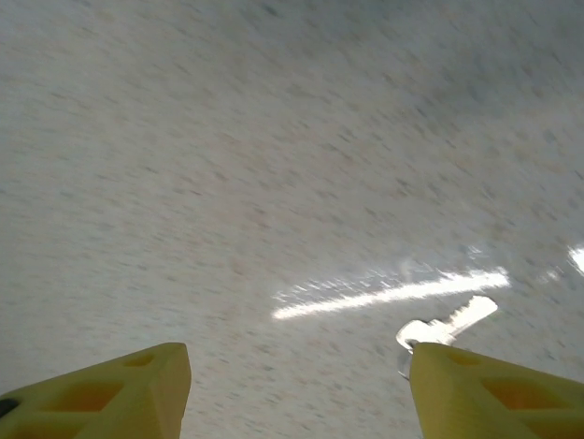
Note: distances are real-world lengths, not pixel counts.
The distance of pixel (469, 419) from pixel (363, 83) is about 0.138 meters.
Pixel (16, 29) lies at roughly 0.222 meters from the camera.
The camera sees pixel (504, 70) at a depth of 0.142 meters.
